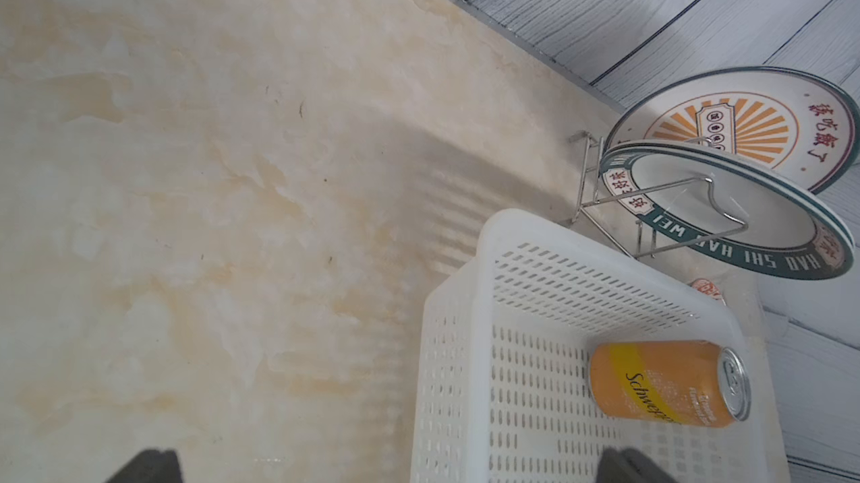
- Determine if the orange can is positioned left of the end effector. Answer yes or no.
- no
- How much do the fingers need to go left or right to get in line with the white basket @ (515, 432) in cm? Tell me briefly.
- About 11.6 centimeters to the right, I think.
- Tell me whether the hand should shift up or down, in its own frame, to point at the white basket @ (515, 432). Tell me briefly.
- The gripper should go down.
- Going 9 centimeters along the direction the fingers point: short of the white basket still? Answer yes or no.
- yes
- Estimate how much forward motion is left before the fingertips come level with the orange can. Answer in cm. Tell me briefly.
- 20.1 centimeters.
